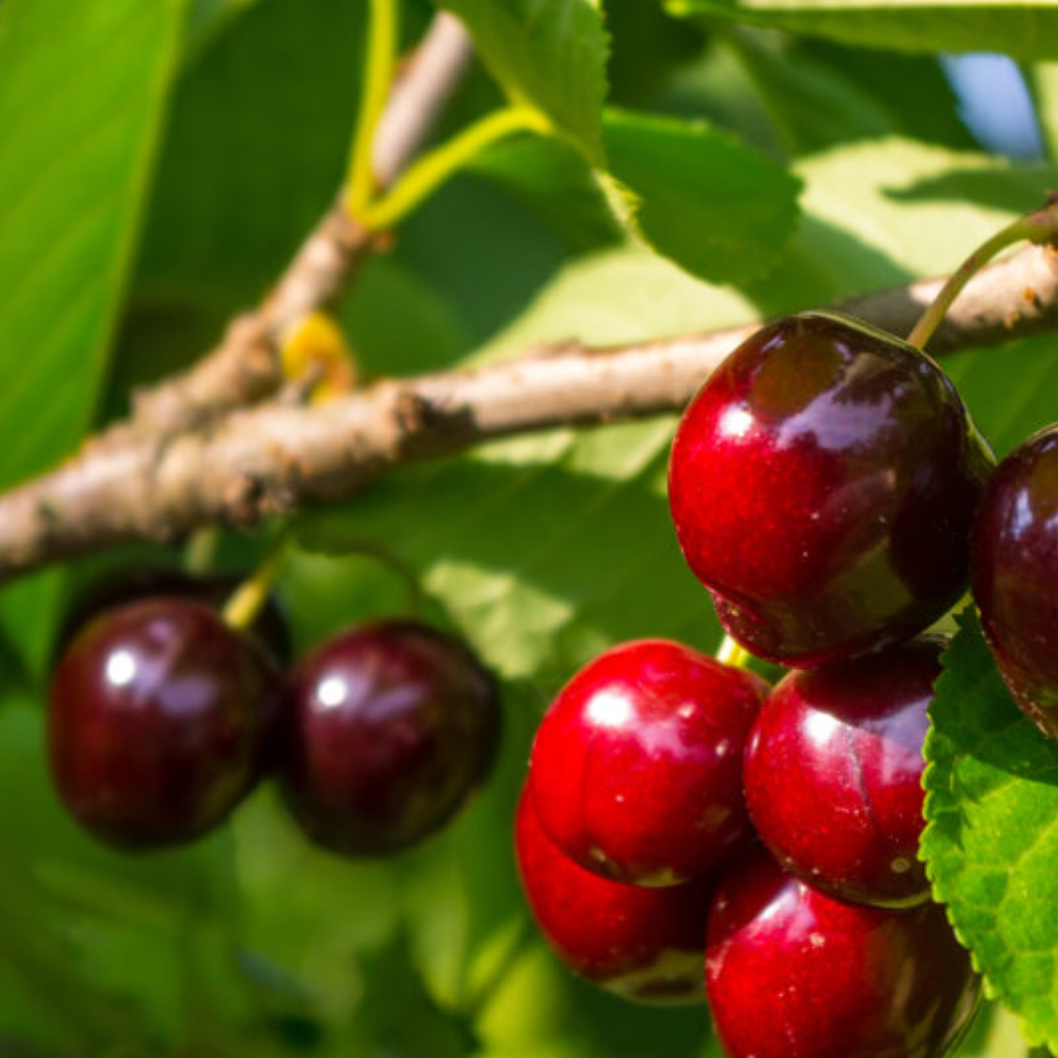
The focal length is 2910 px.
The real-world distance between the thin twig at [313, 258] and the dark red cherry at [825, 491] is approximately 0.108 m.
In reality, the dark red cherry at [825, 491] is 0.022 m wide.
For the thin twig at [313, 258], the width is 0.006 m.
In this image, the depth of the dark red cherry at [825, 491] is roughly 0.185 m.
